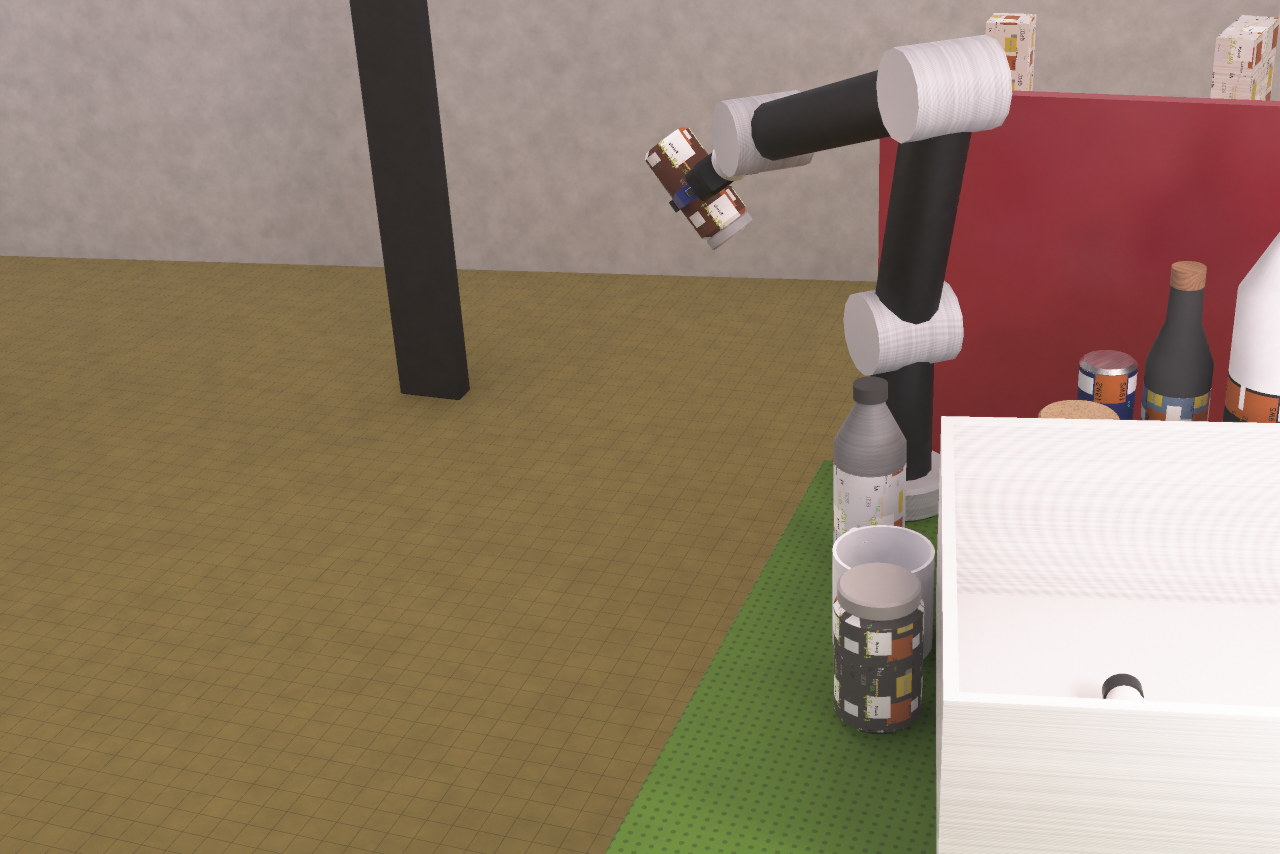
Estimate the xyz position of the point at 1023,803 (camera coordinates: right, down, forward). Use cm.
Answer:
(24.4, 23.9, 104.8)

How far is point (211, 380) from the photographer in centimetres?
404.4

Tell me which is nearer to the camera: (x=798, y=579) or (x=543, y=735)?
(x=798, y=579)

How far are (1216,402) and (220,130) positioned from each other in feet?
11.235

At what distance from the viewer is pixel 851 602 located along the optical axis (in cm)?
122.6

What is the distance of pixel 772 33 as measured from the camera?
4154 millimetres

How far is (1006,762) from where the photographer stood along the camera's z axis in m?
1.036

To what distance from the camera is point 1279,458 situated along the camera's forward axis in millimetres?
1334

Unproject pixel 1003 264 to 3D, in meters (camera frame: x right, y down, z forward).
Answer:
(0.404, -0.181, 1.832)

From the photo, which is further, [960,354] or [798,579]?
[960,354]

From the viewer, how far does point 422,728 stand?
2.726 metres

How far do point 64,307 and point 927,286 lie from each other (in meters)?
3.599

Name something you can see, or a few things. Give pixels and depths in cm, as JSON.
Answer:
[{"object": "jar", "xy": [878, 648], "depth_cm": 122.9}]

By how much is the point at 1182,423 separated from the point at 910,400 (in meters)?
0.265

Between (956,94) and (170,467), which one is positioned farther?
(170,467)

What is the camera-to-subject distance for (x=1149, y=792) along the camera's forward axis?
102.9 cm

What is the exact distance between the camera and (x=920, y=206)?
1400mm

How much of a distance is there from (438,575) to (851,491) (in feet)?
6.033
